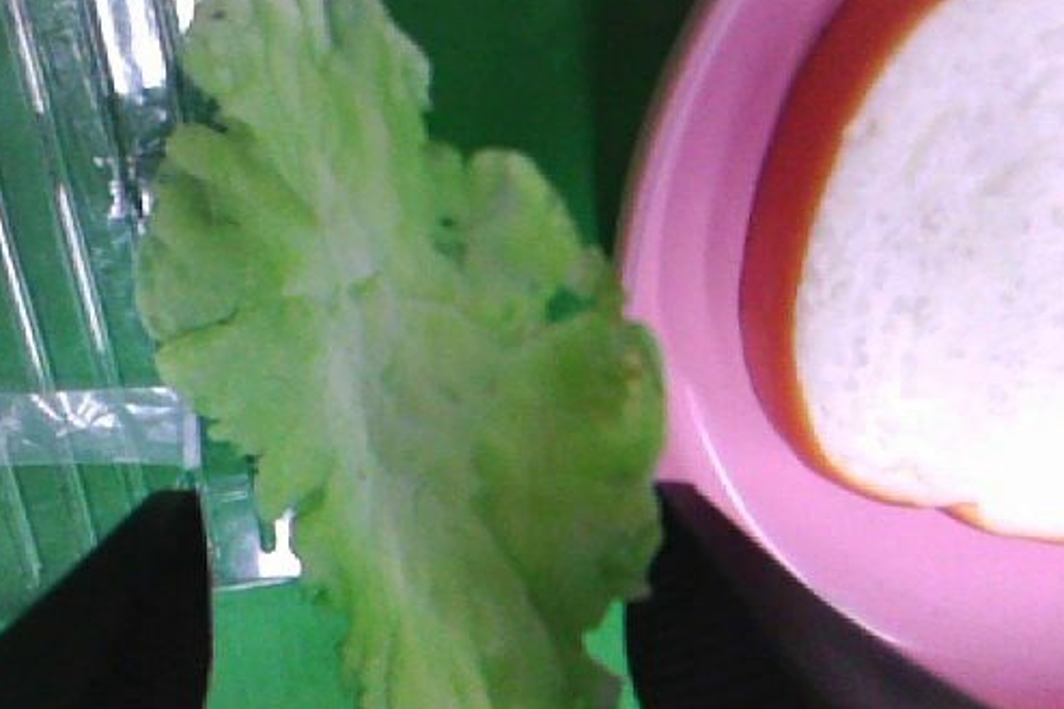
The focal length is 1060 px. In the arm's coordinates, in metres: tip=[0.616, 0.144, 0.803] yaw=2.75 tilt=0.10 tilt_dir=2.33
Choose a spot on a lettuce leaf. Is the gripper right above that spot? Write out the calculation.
Lettuce leaf: at (382, 307)
Going straight down, the gripper lands at: (412, 562)
Offset right in the image ≈ -0.004 m
Offset up in the image ≈ 0.029 m
Image right, in the arm's axes = (cos(yaw), sin(yaw)) = (cos(2.75), sin(2.75)) = (-0.924, 0.382)
Image up, in the arm's axes = (-sin(yaw), cos(yaw)) = (-0.382, -0.924)
Move = offset right × image right + offset up × image up = -0.004 × (-0.924, 0.382) + 0.029 × (-0.382, -0.924) = (-0.007, -0.028) m
New position = tip + move = (0.616, 0.144) + (-0.007, -0.028) = (0.609, 0.116) m
Length of the move = √((-0.007)² + (-0.028)²) = 0.029 m
Lined up (within 0.02 m)? 0.029 ≥ 0.02, so no
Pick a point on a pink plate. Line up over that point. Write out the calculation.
Pink plate: at (1004, 615)
Going straight down, the gripper lands at: (412, 562)
Offset right in the image ≈ 0.122 m
Offset up in the image ≈ -0.062 m
Image right, in the arm's axes = (cos(yaw), sin(yaw)) = (cos(2.75), sin(2.75)) = (-0.924, 0.382)
Image up, in the arm's axes = (-sin(yaw), cos(yaw)) = (-0.382, -0.924)
Move = offset right × image right + offset up × image up = 0.122 × (-0.924, 0.382) + (-0.062) × (-0.382, -0.924) = (-0.089, 0.104) m
New position = tip + move = (0.616, 0.144) + (-0.089, 0.104) = (0.527, 0.248) m
Length of the move = √((-0.089)² + 0.104²) = 0.137 m
Lined up to begin with (within 0.02 m)? 0.137 ≥ 0.02, so no
